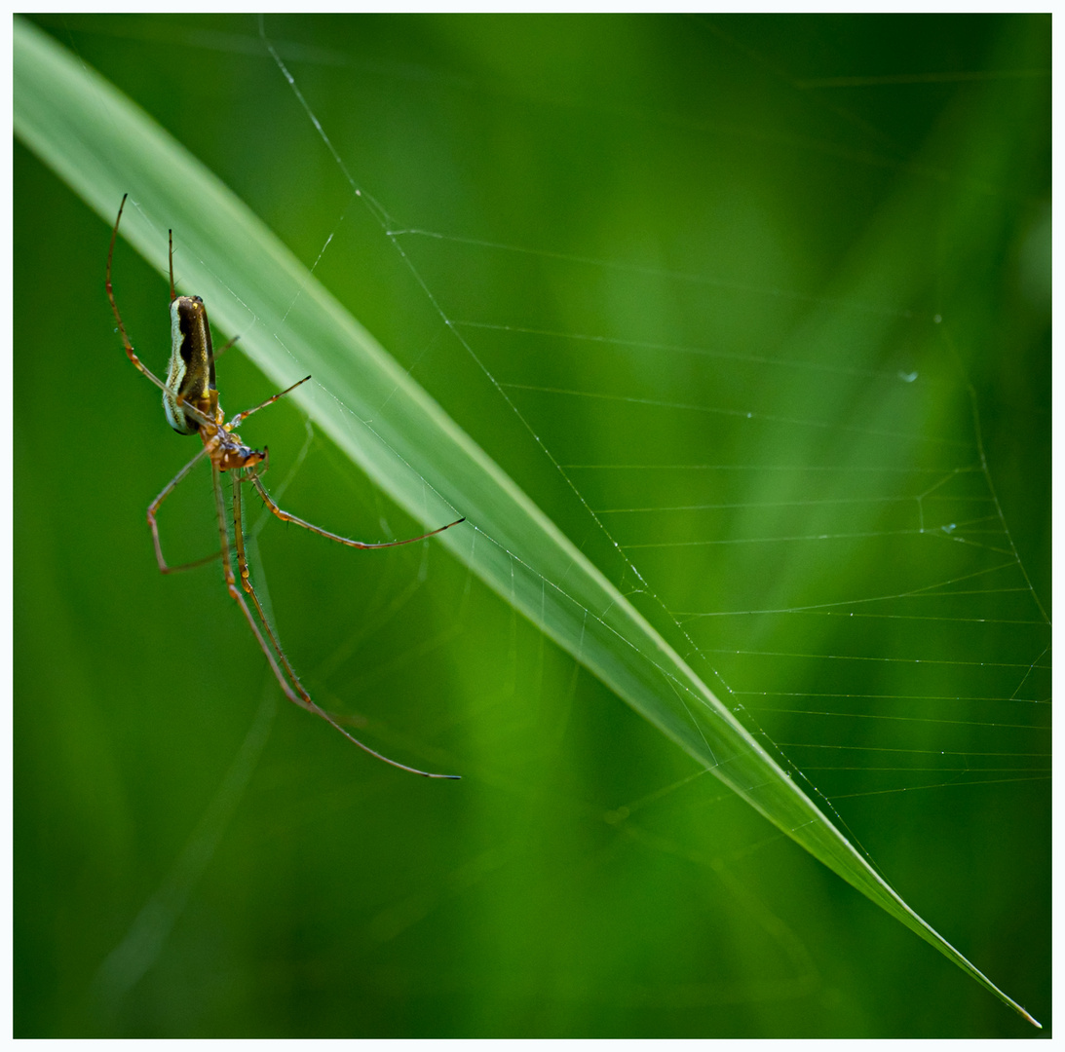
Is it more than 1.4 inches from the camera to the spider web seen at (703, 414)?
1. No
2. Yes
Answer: 2
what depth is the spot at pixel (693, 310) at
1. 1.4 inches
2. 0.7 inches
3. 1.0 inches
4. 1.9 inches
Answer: 4
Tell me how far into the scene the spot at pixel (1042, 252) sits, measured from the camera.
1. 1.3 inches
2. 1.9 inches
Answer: 2
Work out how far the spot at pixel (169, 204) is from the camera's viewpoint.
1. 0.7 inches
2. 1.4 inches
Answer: 2
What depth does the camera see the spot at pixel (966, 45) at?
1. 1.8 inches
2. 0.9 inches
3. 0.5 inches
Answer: 1
